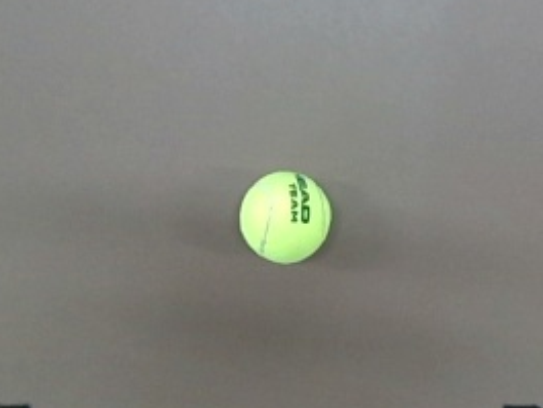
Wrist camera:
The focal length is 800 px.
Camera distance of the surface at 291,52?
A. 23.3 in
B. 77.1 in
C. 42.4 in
A. 23.3 in

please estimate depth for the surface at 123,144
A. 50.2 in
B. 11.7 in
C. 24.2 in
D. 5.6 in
C. 24.2 in

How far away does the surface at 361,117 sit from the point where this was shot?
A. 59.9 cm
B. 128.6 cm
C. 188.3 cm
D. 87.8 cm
A. 59.9 cm

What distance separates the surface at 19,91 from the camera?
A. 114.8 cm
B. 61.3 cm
B. 61.3 cm

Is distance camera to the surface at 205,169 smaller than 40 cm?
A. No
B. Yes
A. No

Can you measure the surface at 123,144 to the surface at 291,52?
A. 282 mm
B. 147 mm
B. 147 mm

